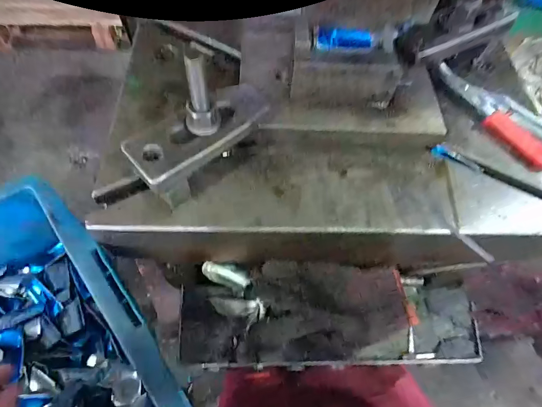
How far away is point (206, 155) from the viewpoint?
341 millimetres

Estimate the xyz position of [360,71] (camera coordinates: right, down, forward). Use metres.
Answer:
(0.097, -0.143, 0.375)

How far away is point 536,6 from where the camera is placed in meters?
2.053

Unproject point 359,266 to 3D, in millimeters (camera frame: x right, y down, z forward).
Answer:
(117, 83, 460)

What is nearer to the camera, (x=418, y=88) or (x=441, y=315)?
(x=418, y=88)

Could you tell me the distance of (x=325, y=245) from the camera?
462 millimetres

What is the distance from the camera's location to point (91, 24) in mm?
1591

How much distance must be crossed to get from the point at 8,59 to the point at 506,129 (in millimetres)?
1927

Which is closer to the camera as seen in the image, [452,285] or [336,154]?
[336,154]

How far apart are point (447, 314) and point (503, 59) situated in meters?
0.374

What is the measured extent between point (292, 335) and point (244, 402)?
0.674 feet

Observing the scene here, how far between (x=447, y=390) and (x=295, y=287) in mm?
936

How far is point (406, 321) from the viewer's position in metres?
0.442

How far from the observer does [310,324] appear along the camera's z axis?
44.0cm

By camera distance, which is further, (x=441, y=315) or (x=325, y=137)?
(x=441, y=315)

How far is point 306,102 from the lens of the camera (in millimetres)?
394

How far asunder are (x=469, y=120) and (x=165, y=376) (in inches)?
18.28

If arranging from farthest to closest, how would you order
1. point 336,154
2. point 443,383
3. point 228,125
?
point 443,383 → point 336,154 → point 228,125

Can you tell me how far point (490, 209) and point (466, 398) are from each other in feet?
3.027

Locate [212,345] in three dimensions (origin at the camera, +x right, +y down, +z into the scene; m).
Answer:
(-0.074, 0.180, 0.440)

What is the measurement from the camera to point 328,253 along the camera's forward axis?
461 mm

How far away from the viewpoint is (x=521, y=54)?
5.776 feet

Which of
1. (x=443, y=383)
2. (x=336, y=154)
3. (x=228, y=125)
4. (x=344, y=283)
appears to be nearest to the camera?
(x=228, y=125)
